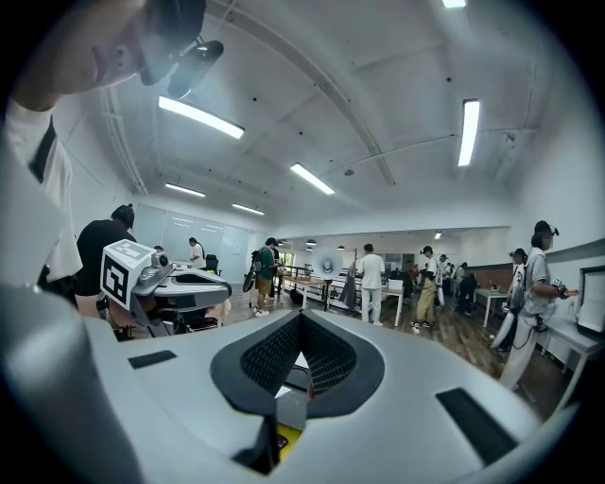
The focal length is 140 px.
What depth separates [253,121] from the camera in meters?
2.196

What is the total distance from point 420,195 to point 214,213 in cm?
672.3

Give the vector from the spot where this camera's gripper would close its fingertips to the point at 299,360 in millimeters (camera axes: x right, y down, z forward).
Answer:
(2, 538, 484)

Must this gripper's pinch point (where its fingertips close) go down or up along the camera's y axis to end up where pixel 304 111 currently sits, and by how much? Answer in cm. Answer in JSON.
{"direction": "up", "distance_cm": 225.4}

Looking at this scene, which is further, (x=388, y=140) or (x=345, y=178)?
(x=345, y=178)

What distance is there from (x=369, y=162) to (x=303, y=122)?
1634 millimetres

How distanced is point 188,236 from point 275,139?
15.008 ft

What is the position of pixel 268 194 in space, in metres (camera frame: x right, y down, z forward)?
(-1.257, -1.913, 5.518)

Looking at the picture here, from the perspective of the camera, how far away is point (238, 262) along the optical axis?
583.7 cm

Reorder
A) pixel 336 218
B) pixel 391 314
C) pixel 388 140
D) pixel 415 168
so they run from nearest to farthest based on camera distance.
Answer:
pixel 388 140, pixel 415 168, pixel 391 314, pixel 336 218

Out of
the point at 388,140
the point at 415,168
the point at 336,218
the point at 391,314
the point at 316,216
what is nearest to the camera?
the point at 388,140

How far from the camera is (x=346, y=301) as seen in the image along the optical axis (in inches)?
130.09

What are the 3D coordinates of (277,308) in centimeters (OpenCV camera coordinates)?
(-56.0, 164.8, 331.4)

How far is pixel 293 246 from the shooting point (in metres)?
6.284

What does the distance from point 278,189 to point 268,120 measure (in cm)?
286.5

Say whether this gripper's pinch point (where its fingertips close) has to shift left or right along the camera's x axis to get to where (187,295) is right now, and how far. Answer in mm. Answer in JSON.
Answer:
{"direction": "left", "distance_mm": 140}

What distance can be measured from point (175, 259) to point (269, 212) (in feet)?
14.664

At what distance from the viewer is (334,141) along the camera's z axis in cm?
249.5

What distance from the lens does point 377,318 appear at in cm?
259.4

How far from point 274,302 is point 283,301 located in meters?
0.276

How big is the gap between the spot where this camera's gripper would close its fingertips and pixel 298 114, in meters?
2.950

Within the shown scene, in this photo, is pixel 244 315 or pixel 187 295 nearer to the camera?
pixel 187 295

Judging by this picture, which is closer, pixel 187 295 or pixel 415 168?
pixel 187 295

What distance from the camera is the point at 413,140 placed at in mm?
1828

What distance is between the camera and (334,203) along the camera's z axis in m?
4.397

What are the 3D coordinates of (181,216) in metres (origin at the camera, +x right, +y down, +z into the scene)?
(-4.431, -0.962, 4.377)

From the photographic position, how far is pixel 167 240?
4.061 meters
